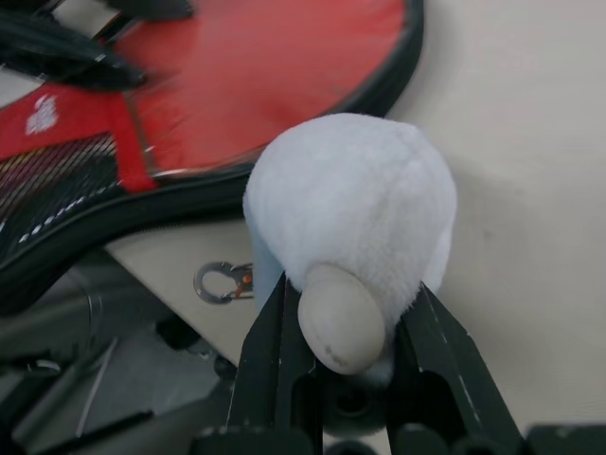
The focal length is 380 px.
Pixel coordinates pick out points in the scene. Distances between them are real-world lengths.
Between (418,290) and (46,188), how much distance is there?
0.172m

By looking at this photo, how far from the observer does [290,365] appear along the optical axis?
0.194ft

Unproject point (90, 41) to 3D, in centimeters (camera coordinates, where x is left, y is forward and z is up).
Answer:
(9.1, 16.2, 8.2)

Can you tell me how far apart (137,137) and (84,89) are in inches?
1.69

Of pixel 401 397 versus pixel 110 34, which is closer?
pixel 401 397

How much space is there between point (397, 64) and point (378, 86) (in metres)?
0.015

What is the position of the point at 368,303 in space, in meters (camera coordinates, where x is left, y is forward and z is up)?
(-0.012, 0.061, -0.012)

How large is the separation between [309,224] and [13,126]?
0.201 m

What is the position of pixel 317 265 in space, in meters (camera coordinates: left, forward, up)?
(-0.004, 0.066, -0.007)

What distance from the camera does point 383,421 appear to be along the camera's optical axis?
6.9 cm

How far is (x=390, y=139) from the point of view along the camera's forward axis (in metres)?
0.074

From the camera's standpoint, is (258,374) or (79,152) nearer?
(258,374)

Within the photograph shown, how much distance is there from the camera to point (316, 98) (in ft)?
0.485

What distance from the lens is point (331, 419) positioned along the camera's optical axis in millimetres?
67

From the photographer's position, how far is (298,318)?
64 millimetres

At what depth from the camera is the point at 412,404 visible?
0.204 ft

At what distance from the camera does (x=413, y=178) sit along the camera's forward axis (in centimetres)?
6.9

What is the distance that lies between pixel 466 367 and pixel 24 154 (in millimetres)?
210

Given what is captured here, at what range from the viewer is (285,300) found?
0.228 feet

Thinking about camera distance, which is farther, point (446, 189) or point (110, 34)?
point (110, 34)

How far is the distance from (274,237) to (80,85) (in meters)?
0.155
